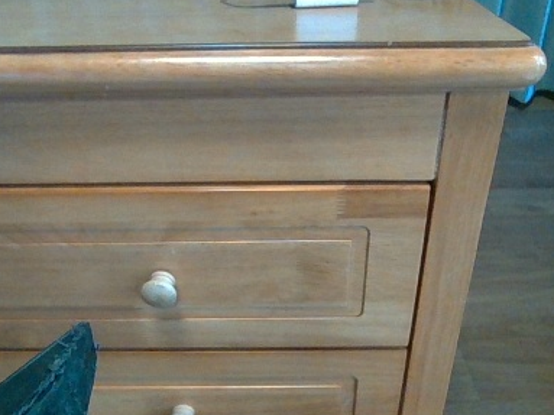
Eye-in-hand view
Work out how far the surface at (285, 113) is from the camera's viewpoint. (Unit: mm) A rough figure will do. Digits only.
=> 351
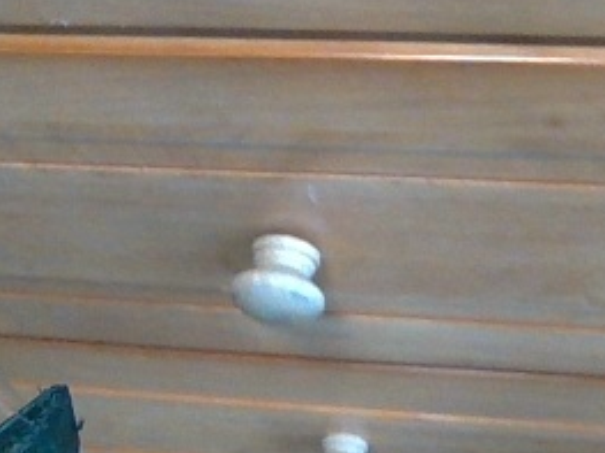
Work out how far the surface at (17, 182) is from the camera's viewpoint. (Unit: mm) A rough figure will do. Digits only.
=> 244
